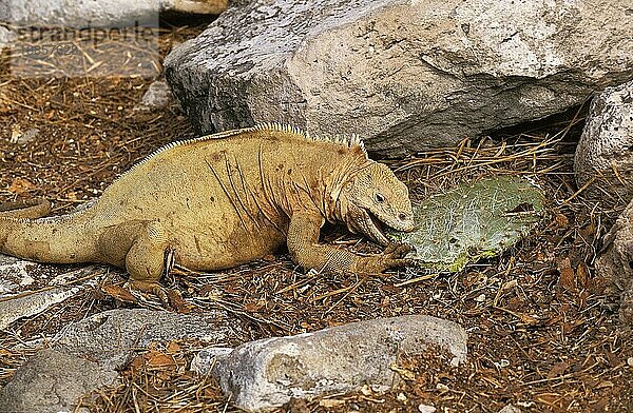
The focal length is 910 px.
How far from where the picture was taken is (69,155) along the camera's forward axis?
21.9 feet

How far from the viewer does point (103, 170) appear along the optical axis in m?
6.42

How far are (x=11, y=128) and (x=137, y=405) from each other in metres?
4.06

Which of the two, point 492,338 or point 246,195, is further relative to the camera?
point 246,195

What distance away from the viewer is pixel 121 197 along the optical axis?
16.7 feet

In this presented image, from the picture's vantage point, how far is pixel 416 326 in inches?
151

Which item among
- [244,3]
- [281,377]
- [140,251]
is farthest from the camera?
[244,3]

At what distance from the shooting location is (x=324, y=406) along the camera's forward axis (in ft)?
11.6

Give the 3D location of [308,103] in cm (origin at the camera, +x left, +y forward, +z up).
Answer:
(5, 527, 60)

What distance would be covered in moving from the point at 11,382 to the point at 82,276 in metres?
1.41

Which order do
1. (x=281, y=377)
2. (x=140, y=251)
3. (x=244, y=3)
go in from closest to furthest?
(x=281, y=377) → (x=140, y=251) → (x=244, y=3)

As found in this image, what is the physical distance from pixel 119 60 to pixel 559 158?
4.20 m

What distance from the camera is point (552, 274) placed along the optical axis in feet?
15.0

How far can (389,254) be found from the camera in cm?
484

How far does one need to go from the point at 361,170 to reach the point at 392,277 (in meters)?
0.67

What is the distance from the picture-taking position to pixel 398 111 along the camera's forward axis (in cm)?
535

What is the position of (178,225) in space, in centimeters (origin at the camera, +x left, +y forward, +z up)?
(76, 505, -11)

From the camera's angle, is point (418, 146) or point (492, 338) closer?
point (492, 338)

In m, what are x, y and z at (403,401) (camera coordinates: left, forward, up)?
(-0.34, 3.57, -0.77)

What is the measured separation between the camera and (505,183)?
17.3 ft

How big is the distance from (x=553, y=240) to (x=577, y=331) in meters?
0.77

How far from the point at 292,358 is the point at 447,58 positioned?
2307 millimetres

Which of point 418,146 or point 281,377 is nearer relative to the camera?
point 281,377
